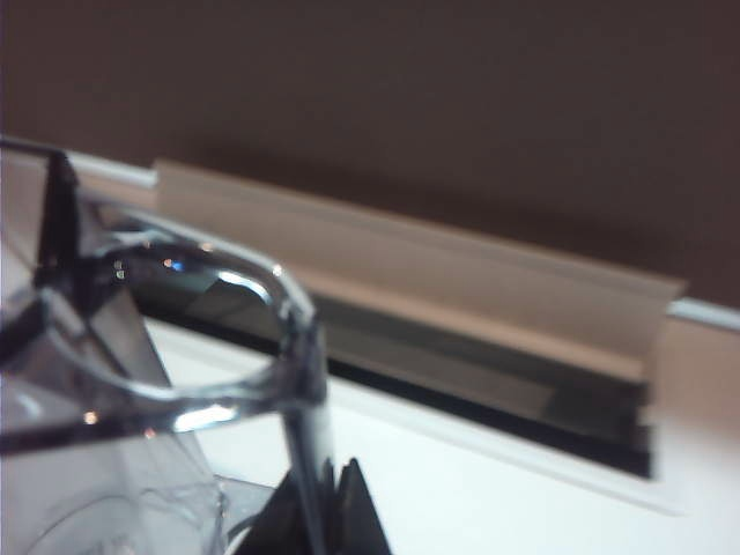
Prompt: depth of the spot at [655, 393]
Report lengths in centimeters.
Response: about 30.8 centimeters

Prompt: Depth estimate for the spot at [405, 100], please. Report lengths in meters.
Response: about 0.327 meters

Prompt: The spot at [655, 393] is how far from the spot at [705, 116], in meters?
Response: about 0.155 meters

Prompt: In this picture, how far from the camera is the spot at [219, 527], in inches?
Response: about 6.4 inches

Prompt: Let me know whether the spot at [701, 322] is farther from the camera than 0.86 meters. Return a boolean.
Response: false

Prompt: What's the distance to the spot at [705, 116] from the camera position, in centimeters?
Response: about 27.4 centimeters

